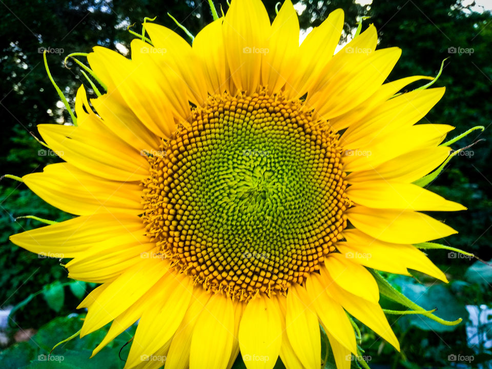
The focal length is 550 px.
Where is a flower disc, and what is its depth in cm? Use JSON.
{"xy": [248, 194], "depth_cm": 31.8}
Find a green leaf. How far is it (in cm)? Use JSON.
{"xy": [412, 305], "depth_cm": 28.6}
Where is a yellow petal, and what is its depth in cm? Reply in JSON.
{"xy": [77, 234], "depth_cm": 30.0}
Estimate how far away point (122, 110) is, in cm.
30.7
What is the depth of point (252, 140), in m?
0.330
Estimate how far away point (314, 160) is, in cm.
32.7
